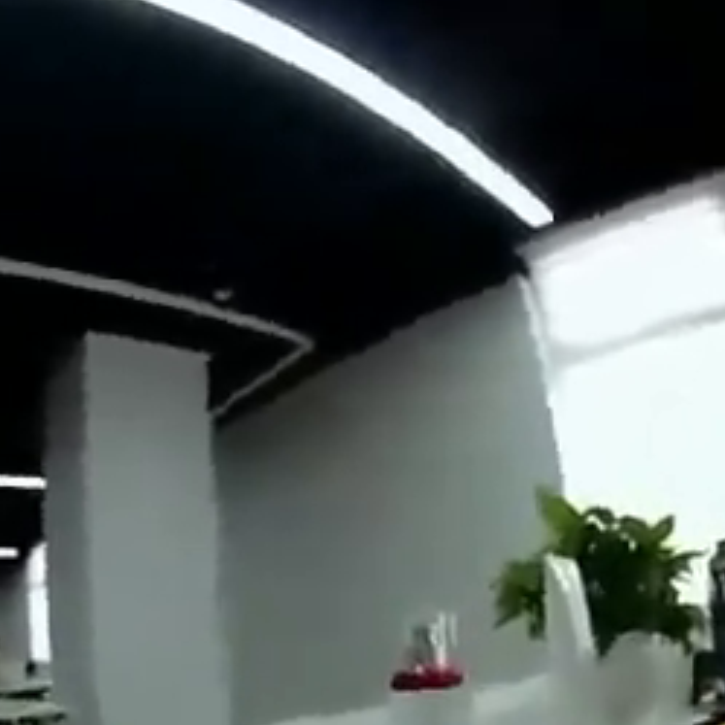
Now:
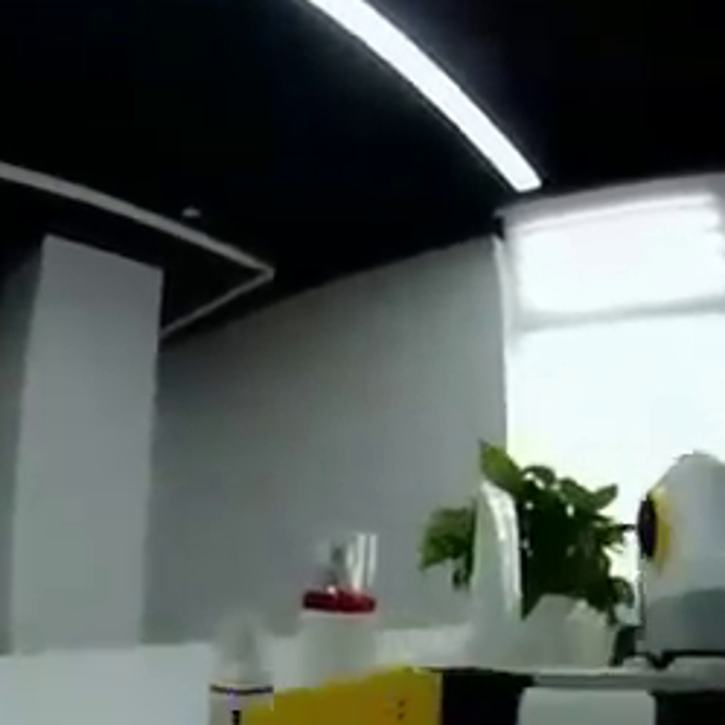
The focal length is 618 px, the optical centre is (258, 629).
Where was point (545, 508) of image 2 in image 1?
[608, 548]
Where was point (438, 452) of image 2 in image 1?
[496, 503]
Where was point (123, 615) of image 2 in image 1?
[210, 703]
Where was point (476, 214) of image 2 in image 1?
[497, 256]
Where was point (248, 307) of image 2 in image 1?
[294, 380]
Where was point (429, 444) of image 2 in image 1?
[487, 494]
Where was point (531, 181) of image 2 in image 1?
[543, 215]
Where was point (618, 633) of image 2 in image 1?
[694, 659]
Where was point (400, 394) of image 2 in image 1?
[452, 449]
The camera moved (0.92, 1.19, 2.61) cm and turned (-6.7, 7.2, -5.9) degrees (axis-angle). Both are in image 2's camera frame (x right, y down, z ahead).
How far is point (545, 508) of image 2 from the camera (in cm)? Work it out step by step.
Match in image 1: (608, 548)
Lens distortion: too large to triangulate
Depth by eye: about 90.6 cm
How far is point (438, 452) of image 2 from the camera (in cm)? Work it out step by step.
Match in image 1: (496, 503)
Lens distortion: too large to triangulate
Depth by eye: about 256.4 cm
